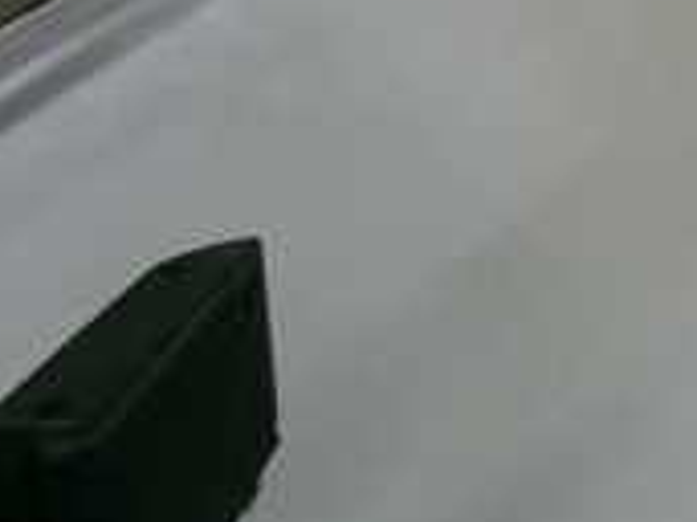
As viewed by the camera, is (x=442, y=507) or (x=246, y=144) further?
(x=246, y=144)

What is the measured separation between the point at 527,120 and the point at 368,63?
43 mm

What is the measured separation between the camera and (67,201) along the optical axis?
21.7 centimetres

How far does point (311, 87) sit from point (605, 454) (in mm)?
112

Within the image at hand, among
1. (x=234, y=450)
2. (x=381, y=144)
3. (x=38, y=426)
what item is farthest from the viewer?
(x=381, y=144)

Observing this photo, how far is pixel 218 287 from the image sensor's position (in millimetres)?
90

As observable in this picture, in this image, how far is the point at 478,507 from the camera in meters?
0.184

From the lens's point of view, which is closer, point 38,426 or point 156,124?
point 38,426

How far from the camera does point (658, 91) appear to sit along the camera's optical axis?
0.216 m

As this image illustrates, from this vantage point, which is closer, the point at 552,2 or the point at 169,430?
the point at 169,430

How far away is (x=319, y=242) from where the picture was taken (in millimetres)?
209

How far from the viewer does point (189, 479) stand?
3.29 inches

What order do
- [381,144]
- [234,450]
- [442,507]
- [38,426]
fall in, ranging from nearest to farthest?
[38,426]
[234,450]
[442,507]
[381,144]

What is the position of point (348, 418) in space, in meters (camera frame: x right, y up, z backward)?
(0.001, -0.033, -0.193)

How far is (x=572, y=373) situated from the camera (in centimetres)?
19.3

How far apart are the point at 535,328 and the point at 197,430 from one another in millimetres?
125

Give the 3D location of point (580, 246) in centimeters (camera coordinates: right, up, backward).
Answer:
(5.5, 0.3, -20.3)

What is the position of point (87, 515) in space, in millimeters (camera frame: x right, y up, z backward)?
(-18, -18, -70)

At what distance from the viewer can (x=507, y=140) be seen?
214 mm

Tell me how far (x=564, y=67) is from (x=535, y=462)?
0.328ft

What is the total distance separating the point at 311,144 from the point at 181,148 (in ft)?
0.099

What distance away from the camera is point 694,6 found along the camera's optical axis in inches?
8.81
